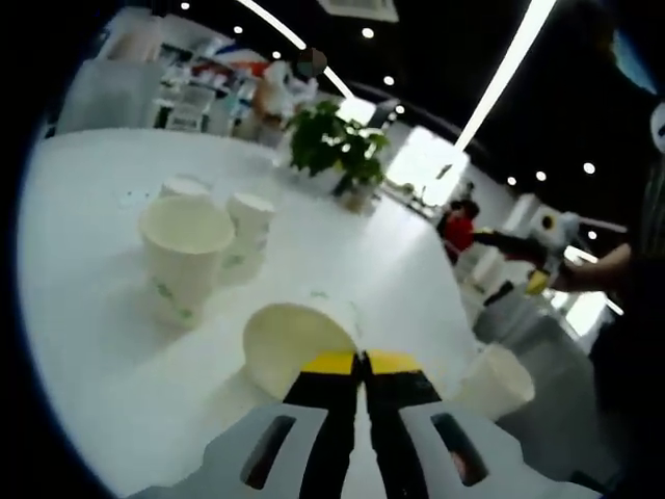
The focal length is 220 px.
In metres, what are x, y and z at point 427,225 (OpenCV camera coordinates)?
(0.572, -0.240, 1.661)

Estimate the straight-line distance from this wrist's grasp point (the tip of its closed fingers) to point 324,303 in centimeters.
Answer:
2.8

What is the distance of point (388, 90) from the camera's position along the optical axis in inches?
159.67

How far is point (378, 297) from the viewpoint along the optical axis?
1.148ft

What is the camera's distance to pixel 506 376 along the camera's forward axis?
133 millimetres

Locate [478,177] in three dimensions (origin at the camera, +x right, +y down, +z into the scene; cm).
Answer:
(308.8, -195.4, 465.3)

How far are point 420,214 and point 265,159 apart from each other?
268.7cm

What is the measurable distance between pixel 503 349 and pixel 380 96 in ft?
19.000

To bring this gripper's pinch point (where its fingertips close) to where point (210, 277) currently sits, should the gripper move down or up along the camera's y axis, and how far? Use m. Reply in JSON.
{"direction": "up", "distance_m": 0.036}

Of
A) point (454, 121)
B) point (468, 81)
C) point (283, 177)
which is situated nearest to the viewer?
point (283, 177)

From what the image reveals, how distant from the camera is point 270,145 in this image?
1152 mm

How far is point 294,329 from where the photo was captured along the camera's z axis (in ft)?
0.344

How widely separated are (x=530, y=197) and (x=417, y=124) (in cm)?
332.8

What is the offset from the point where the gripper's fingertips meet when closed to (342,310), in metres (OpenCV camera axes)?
(-0.005, -0.019, 0.002)

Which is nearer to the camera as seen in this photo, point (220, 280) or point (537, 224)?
point (220, 280)

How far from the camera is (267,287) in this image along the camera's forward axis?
9.43 inches

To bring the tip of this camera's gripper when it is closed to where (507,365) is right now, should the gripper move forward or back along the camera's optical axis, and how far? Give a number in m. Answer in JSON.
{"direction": "forward", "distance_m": 0.026}

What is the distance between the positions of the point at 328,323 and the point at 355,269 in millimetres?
293

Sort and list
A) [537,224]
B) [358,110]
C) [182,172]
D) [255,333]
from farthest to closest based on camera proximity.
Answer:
[358,110], [182,172], [537,224], [255,333]

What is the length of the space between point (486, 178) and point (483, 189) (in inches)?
12.64

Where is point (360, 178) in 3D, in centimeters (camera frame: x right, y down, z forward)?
(1.8, -26.3, 72.1)

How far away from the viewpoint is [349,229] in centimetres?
57.4

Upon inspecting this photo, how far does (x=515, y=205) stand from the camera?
430.6 centimetres

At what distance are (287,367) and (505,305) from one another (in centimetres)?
141.4

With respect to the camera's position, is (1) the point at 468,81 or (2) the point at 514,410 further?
(1) the point at 468,81

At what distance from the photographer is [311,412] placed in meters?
0.057
